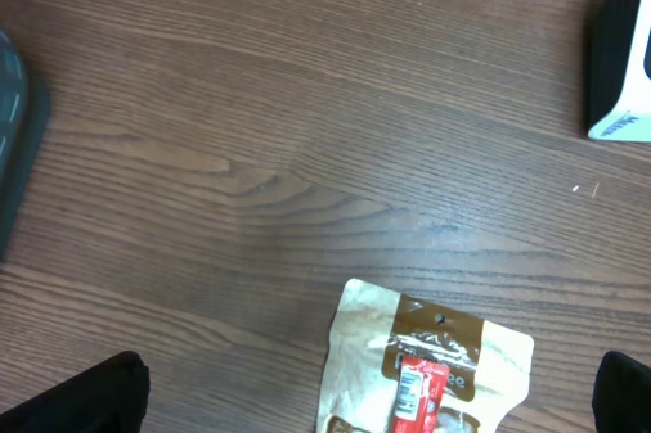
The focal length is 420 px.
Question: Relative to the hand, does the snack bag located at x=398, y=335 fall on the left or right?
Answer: Right.

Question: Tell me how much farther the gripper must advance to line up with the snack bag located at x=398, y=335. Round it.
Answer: Approximately 7 in.

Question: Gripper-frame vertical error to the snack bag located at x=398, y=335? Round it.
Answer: Down by 5 in.

